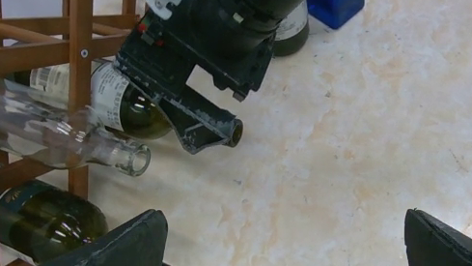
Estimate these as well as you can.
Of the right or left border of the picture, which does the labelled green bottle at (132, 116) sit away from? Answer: Right.
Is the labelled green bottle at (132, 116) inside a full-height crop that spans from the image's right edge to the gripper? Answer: No.
